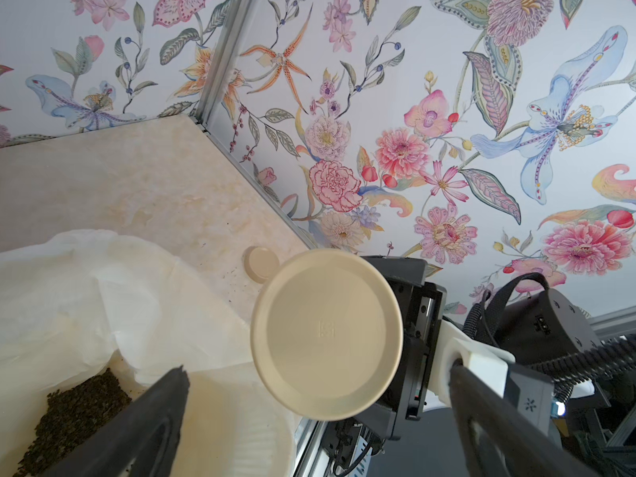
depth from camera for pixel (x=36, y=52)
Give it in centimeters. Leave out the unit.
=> 39.9
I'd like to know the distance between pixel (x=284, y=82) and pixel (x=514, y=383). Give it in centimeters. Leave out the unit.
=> 70.2
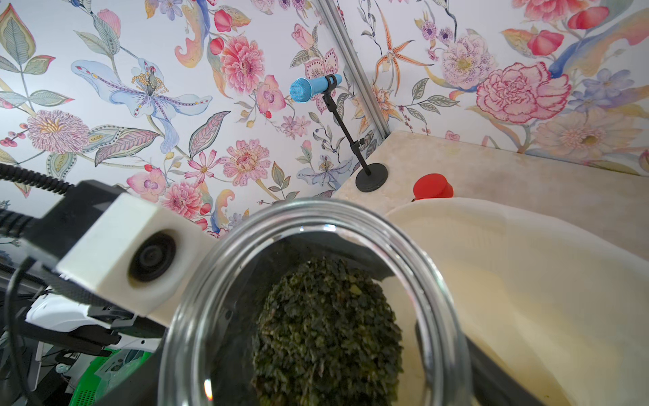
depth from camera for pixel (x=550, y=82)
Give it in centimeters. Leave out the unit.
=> 40.5
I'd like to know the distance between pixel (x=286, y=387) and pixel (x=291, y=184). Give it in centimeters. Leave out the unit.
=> 76.4
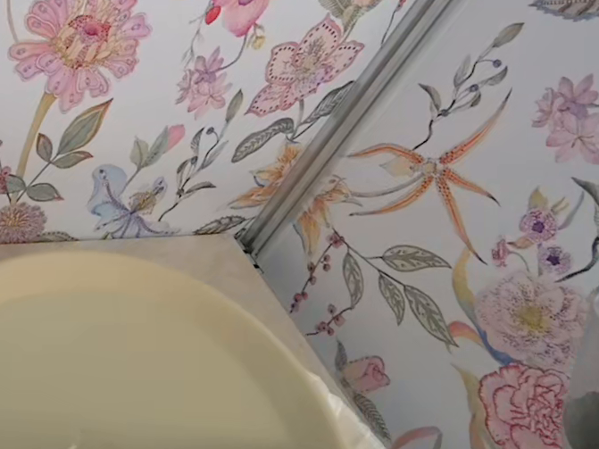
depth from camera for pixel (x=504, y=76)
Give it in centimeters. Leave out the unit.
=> 86.0
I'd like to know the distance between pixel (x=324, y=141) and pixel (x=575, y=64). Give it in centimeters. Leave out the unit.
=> 30.9
